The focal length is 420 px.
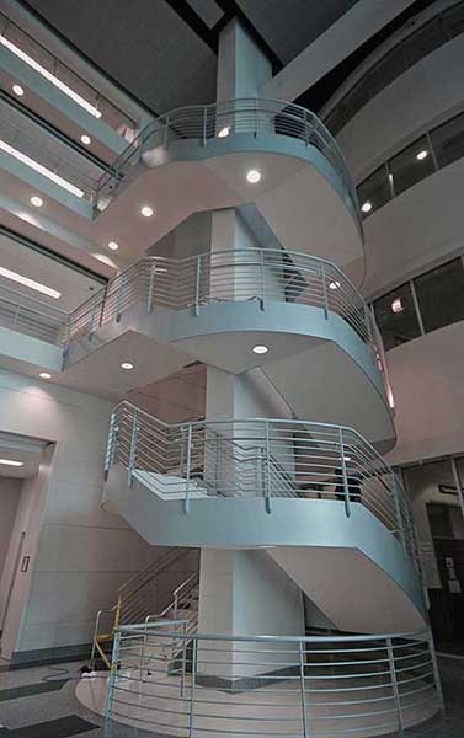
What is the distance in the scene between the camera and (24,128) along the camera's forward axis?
9555 millimetres

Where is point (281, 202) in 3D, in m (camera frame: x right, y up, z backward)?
(0.86, 2.91, -7.41)

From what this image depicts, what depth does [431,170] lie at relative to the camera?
26.7 feet

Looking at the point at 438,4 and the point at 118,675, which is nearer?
the point at 118,675

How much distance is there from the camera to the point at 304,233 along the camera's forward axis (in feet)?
25.7

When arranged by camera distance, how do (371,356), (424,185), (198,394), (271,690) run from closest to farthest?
1. (271,690)
2. (371,356)
3. (424,185)
4. (198,394)

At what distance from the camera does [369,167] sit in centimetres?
934

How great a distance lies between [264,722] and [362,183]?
972cm

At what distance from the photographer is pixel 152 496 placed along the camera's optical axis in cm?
459

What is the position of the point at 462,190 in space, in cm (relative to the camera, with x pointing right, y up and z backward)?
(409, 318, -754)

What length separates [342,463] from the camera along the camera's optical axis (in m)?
4.39

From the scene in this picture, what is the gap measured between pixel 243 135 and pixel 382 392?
15.1ft

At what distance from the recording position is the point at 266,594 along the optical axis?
5.66m

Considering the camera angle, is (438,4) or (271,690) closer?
(271,690)

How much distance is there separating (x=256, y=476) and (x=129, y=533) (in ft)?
13.6

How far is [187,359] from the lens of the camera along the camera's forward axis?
6.68 m

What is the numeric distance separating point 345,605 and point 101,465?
4950 millimetres

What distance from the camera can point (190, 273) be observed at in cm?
755

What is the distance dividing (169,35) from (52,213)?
19.0 feet

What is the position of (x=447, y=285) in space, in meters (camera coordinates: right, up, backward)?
(3.81, 1.47, -7.51)

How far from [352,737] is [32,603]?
523 centimetres

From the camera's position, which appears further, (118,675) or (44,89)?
(44,89)

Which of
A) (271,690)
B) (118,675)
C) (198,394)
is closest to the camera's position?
(118,675)
